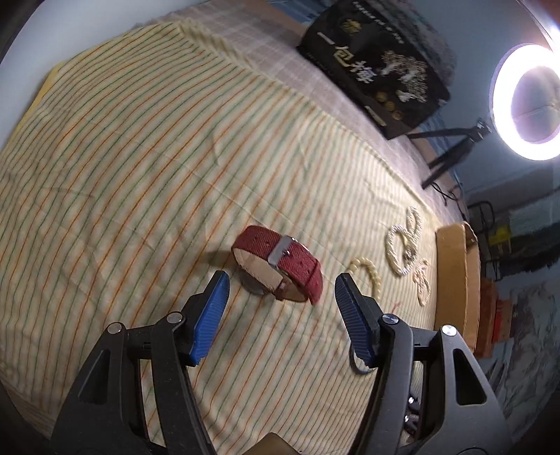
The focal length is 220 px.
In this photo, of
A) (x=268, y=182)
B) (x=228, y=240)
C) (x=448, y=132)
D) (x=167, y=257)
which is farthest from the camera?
(x=448, y=132)

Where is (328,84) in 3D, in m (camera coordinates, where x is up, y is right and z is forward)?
(0.206, 0.072, 0.273)

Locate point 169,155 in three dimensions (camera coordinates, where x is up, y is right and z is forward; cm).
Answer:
(4.8, -8.1, 13.8)

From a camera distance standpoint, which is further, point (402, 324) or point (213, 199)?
point (213, 199)

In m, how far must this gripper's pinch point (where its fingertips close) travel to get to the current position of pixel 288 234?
0.051

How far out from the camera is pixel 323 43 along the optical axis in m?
0.241

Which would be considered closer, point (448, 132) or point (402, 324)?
point (402, 324)

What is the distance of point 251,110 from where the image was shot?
0.604 feet

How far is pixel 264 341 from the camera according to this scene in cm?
14.3

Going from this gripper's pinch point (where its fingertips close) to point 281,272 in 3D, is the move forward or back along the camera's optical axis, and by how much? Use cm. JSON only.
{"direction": "back", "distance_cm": 2.2}

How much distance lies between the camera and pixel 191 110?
0.153 m

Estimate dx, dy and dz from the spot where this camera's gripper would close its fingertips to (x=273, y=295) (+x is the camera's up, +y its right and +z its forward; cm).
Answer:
(-2.1, -0.5, 2.3)

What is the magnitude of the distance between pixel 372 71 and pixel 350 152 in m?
0.153

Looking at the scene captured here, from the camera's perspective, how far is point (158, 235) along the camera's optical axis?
124mm

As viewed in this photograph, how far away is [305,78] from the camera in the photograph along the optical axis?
247mm

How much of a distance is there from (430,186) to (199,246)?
0.468m

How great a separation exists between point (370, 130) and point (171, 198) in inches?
11.72

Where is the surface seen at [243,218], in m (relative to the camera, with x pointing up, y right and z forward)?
(0.002, -0.027, 0.158)

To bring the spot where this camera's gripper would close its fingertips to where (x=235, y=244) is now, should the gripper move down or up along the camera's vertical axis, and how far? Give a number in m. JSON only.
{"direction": "up", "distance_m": 0.021}

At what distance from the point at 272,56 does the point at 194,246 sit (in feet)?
0.857

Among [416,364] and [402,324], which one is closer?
[402,324]

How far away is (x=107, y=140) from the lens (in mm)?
113

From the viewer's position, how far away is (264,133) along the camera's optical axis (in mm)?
185

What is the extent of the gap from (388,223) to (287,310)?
177 mm

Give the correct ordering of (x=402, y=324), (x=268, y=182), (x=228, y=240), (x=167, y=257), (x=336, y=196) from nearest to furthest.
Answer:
(x=402, y=324)
(x=167, y=257)
(x=228, y=240)
(x=268, y=182)
(x=336, y=196)

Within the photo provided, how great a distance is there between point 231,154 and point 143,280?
11.5 centimetres

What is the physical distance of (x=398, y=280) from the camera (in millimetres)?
238
